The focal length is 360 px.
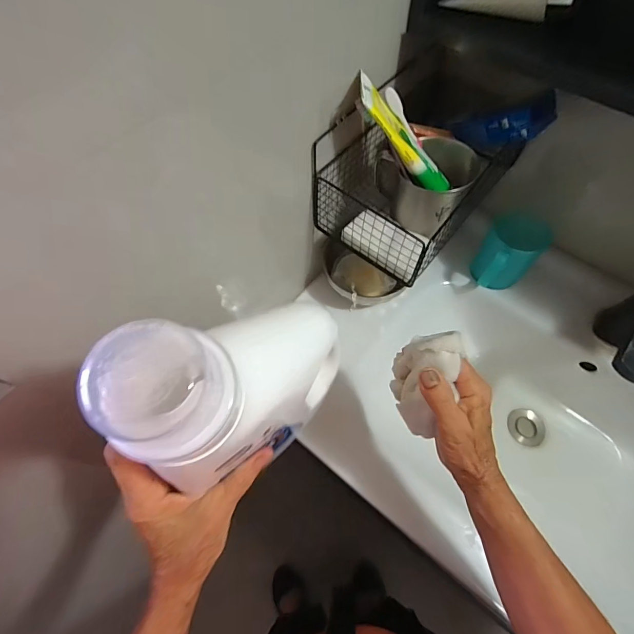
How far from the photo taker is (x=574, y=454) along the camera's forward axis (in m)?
0.595

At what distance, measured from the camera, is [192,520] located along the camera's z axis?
248 mm

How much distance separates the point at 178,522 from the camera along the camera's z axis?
0.247m

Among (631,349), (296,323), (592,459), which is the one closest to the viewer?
(296,323)

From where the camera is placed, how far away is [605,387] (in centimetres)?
55.0

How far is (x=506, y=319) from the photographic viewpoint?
1.933 ft

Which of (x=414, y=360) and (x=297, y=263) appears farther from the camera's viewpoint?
(x=297, y=263)

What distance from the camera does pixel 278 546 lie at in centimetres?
104.9

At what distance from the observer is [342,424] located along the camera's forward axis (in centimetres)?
47.3

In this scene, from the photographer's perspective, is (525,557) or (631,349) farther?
(631,349)

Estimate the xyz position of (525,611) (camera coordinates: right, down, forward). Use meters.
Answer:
(0.167, 0.236, 0.292)

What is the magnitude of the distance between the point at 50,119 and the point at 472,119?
48.7cm

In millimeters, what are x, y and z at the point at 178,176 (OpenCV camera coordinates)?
(-179, -182, 471)

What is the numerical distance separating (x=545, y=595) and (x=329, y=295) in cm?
40.4

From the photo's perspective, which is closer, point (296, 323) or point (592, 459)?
point (296, 323)

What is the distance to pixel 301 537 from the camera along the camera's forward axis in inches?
41.70

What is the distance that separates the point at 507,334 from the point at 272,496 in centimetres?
82.7

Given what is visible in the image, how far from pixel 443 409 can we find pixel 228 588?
3.376ft

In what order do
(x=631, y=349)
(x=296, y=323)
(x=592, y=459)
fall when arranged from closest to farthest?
(x=296, y=323) < (x=631, y=349) < (x=592, y=459)

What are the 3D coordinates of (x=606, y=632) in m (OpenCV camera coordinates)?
(0.220, 0.240, 0.278)

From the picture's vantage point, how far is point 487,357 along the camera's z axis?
24.78 inches

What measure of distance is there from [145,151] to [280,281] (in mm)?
238

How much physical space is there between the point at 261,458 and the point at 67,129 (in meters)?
0.419
